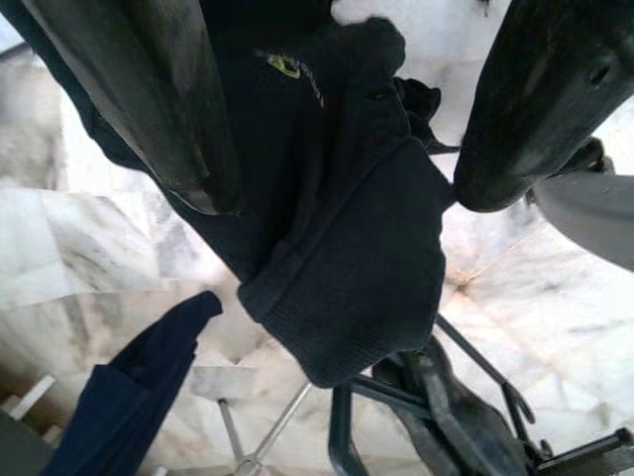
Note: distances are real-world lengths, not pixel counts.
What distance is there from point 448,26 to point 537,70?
2.545 feet

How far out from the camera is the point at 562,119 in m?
0.065

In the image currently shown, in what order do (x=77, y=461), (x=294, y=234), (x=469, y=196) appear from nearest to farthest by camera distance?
1. (x=469, y=196)
2. (x=294, y=234)
3. (x=77, y=461)

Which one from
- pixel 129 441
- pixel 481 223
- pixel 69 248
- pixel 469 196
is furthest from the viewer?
pixel 69 248

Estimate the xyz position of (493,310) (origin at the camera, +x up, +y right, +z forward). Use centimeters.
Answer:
(-17.2, 46.2, 102.5)

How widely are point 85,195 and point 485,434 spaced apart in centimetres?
106.0

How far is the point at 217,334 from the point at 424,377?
3.490 feet

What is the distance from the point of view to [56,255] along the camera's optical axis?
1.081 meters

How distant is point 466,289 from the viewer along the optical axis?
100.5 cm

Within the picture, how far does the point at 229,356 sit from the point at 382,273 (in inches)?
45.33

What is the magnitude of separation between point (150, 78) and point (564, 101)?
0.064 m

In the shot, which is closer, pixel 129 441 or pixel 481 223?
pixel 129 441

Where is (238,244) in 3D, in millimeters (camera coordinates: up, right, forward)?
(0, -29, 148)

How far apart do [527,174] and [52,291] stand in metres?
1.349

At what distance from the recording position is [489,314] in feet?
3.392

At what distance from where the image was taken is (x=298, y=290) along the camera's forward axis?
0.142m

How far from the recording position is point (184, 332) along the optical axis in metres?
0.875

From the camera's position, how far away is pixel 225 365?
4.028ft

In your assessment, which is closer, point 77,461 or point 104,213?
point 77,461

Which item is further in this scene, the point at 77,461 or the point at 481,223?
the point at 481,223

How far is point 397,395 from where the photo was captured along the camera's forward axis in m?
0.181

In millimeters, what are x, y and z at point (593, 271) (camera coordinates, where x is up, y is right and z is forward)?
(-63, 657, 926)

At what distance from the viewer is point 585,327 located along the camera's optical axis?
1.013 metres
